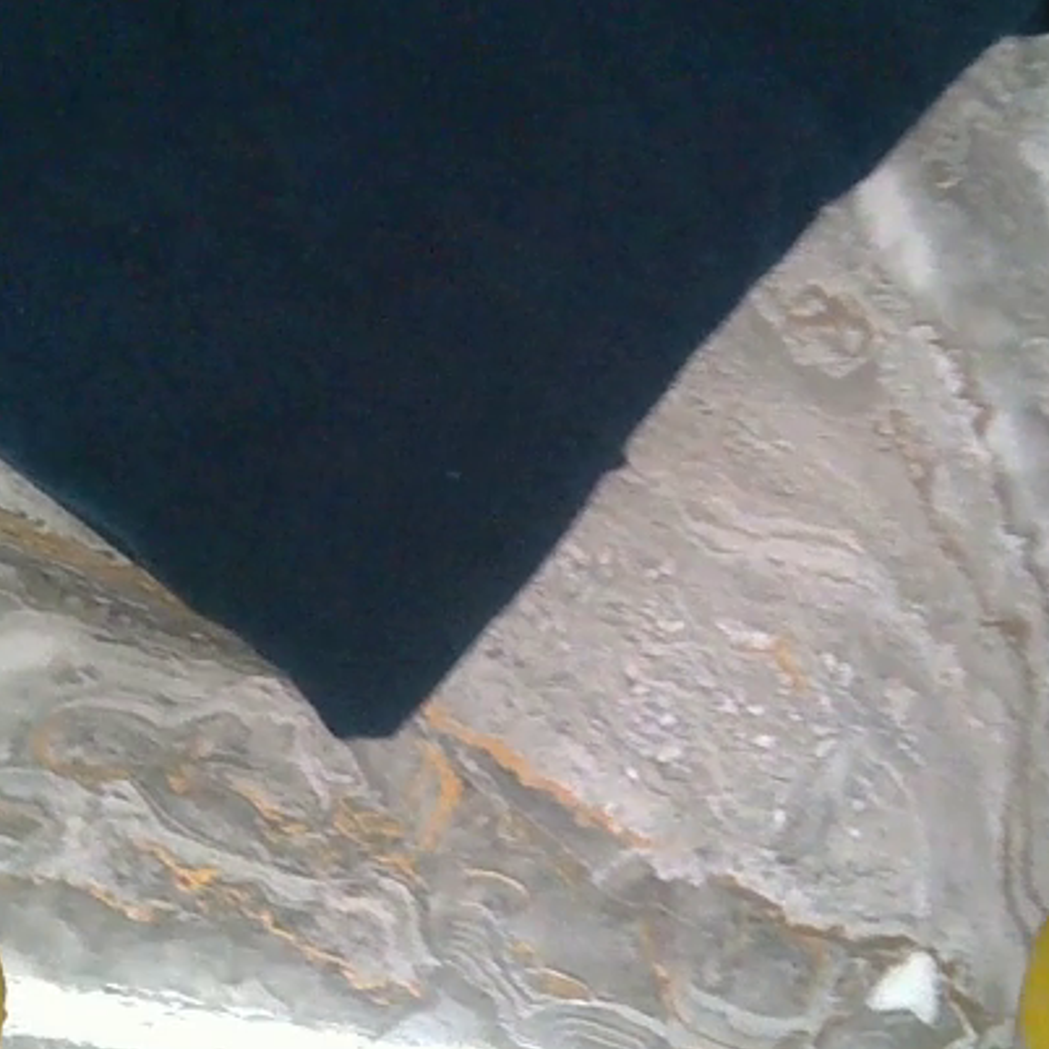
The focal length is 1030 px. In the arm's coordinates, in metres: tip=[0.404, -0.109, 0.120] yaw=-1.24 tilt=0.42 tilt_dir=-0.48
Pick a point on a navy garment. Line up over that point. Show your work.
Navy garment: pixel (317, 267)
Where the gripper would land: (358, 725)
Error right in the picture ≈ -0.005 m
Error up in the picture ≈ 0.072 m
Picture right, in the arm's axes = (cos(yaw), sin(yaw)) = (cos(-1.24), sin(-1.24)) = (0.325, -0.946)
Picture up, in the arm's axes = (-sin(yaw), cos(yaw)) = (0.946, 0.325)
Move = error right × picture right + error up × picture up = -0.005 × (0.325, -0.946) + 0.072 × (0.946, 0.325) = (0.066, 0.028) m
New position = tip + move = (0.404, -0.109) + (0.066, 0.028) = (0.470, -0.081) m
Distance to move = √(0.066² + 0.028²) = 0.072 m
Lined up already (within 0.02 m)? 0.072 ≥ 0.02, so no
